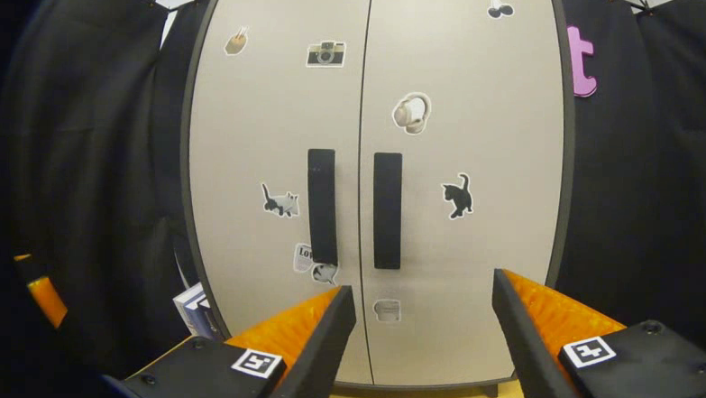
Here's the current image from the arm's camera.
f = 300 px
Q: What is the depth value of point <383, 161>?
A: About 0.313 m
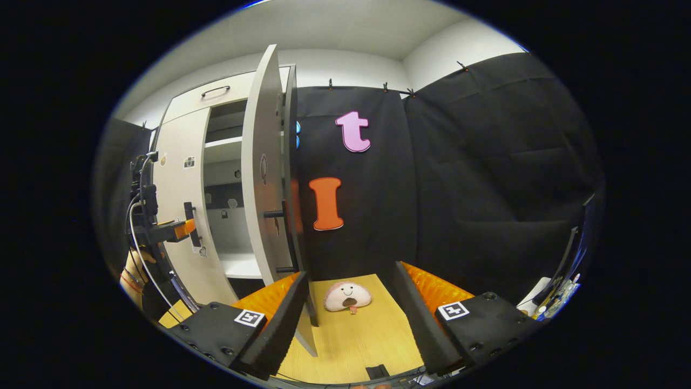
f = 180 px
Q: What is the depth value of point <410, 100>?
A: About 0.637 m
